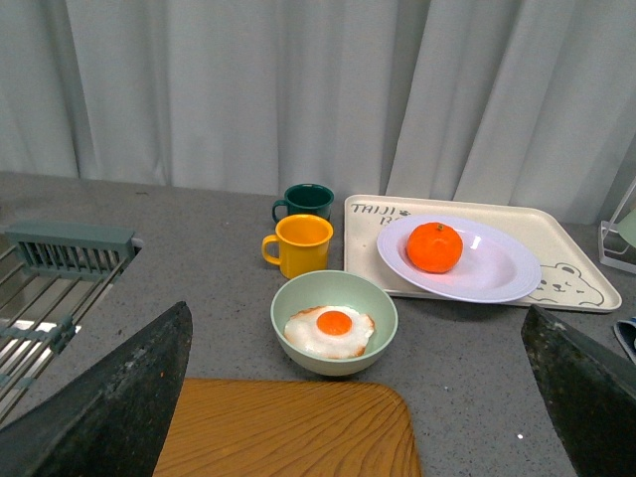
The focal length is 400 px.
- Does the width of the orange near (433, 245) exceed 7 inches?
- no
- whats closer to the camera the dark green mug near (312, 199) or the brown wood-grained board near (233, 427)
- the brown wood-grained board
